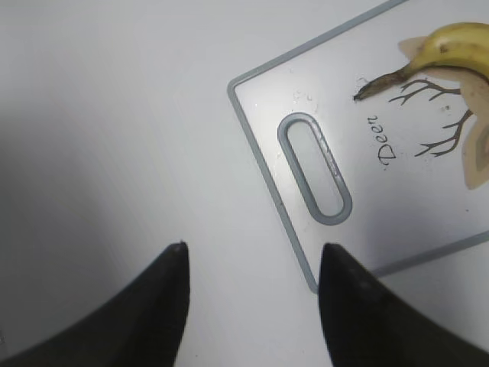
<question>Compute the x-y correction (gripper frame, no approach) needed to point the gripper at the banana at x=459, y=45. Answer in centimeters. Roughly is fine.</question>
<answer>right by 16 and up by 6</answer>
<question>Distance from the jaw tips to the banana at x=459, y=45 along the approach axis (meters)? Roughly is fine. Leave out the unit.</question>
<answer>0.21</answer>
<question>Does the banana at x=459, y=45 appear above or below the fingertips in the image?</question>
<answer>above</answer>
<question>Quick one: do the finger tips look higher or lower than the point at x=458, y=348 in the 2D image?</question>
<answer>higher</answer>
